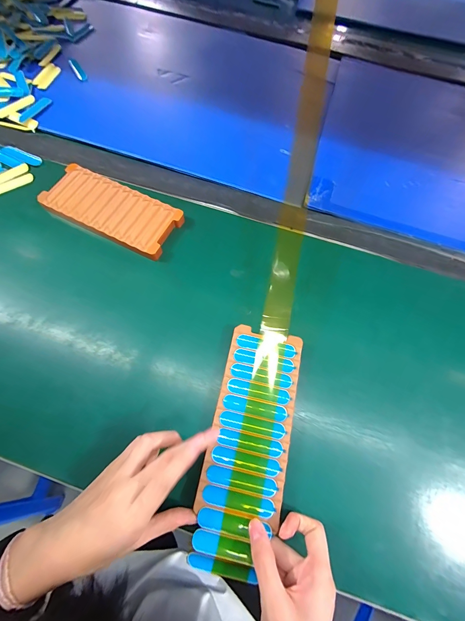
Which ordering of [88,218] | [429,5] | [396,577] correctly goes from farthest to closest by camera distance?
[429,5]
[88,218]
[396,577]

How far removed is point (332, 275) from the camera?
344mm

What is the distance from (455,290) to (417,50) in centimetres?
56.8

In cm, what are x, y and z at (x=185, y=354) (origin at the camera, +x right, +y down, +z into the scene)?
(-5.2, 4.8, 29.8)

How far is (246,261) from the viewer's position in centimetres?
33.9

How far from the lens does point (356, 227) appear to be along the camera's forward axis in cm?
37.2

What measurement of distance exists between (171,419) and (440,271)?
372mm

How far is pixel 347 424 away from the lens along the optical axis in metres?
0.280

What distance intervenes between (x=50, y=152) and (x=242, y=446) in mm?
474

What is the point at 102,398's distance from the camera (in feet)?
0.905

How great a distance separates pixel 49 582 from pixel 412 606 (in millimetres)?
290

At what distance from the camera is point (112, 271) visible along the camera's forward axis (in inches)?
12.65

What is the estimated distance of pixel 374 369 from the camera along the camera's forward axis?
307mm

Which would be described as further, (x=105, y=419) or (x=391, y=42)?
(x=391, y=42)

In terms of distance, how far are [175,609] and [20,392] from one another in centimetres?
31.4

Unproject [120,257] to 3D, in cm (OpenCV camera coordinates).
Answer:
(-13.4, -6.4, 32.5)

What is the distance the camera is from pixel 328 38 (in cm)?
35.5

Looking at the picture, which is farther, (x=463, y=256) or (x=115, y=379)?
(x=463, y=256)

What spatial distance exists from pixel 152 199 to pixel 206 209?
7.1 centimetres

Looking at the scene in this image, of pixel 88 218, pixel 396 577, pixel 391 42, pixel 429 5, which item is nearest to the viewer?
pixel 396 577

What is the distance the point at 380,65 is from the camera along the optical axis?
54.4 centimetres

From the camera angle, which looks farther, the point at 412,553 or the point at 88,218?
the point at 88,218

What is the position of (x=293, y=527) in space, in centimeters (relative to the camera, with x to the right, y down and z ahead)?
(5.1, 18.0, 22.5)
